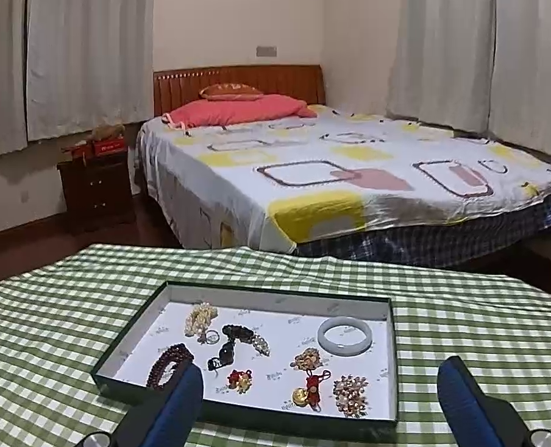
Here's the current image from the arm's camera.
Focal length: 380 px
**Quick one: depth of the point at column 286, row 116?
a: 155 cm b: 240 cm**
b: 240 cm

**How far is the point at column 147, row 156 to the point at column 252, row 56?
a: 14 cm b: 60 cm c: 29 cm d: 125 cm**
d: 125 cm

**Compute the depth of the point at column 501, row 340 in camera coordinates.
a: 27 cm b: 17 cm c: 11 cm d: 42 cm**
d: 42 cm

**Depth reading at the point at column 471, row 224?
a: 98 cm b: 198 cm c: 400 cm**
a: 98 cm

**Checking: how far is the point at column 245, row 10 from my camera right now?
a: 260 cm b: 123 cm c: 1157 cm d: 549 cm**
a: 260 cm

